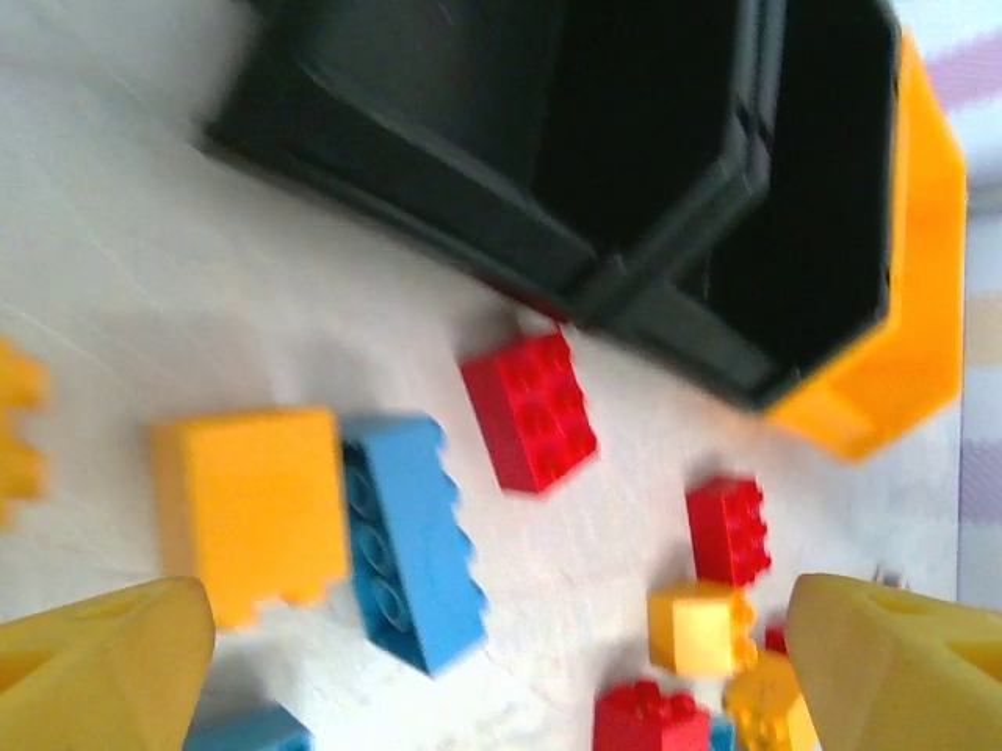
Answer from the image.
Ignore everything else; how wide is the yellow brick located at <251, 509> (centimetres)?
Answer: 4.0cm
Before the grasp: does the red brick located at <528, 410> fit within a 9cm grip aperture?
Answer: Yes
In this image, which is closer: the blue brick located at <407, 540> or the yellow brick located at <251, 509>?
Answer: The yellow brick
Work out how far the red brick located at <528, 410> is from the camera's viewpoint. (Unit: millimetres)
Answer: 193mm
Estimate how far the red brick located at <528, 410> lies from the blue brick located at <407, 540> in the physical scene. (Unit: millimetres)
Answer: 62mm
